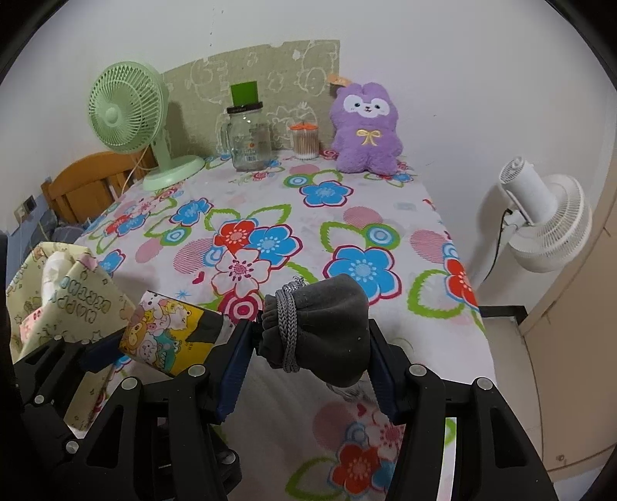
Looking through the camera, the spot at 288,79 is about 16.6 inches away.
Of the pair the spot at 340,181 and the spot at 285,107, the one farther out is the spot at 285,107.
With the spot at 350,213 set to zero depth, the spot at 246,180 sits at 3.9 inches.
